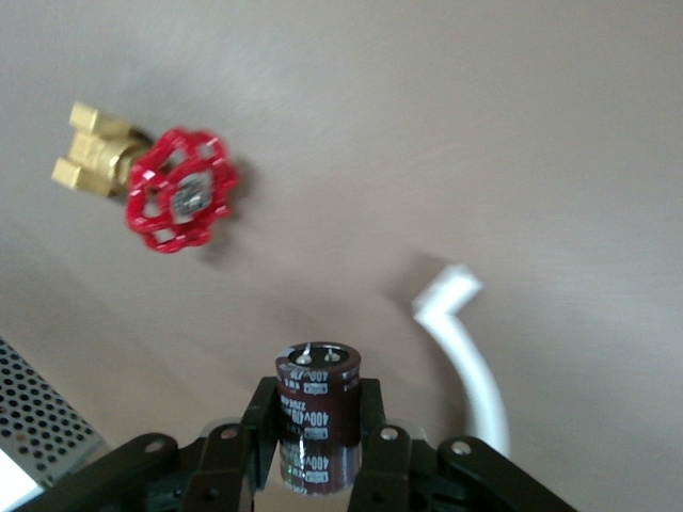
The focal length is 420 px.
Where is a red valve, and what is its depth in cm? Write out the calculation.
Location: (176, 202)
Endpoints: (138, 233), (225, 149)
Span in pixels = √((225 - 138)² + (233 - 149)²) = 121 px
Real span ≈ 4.7 cm
Distance from the camera = focal length × real span / span in pixels = 420 × 4.7 / 121 = 16.3 cm
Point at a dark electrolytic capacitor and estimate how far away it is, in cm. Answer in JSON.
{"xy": [318, 378], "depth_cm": 13.4}
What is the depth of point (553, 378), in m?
0.191
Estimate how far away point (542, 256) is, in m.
0.184
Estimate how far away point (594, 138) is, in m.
0.177
